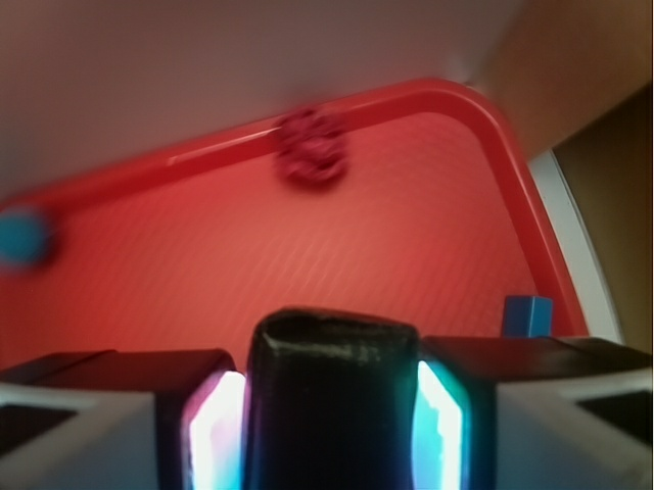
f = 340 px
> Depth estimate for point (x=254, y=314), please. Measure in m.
0.225 metres
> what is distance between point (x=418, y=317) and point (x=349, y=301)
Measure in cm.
4.8 centimetres
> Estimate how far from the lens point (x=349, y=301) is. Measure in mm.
228 millimetres
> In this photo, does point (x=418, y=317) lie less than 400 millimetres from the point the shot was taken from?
Yes
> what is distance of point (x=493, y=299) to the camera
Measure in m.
0.231 metres
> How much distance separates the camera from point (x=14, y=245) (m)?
0.214 metres
